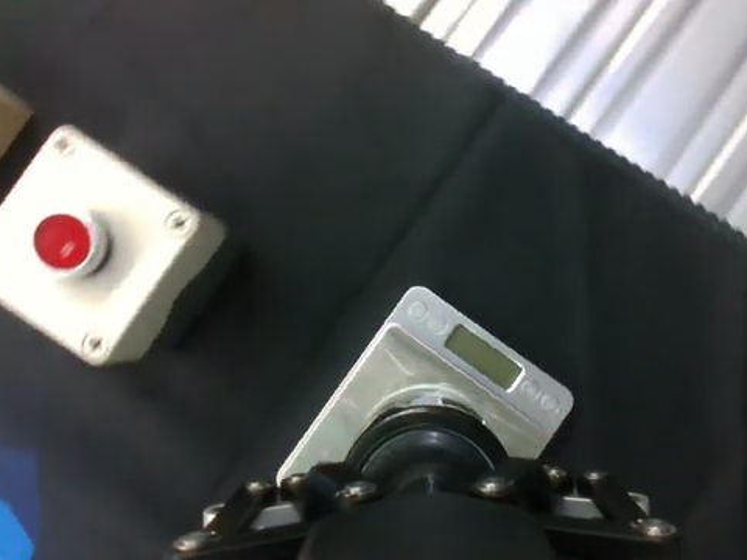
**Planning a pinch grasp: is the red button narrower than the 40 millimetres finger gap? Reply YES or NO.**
YES

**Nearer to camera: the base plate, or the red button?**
the red button

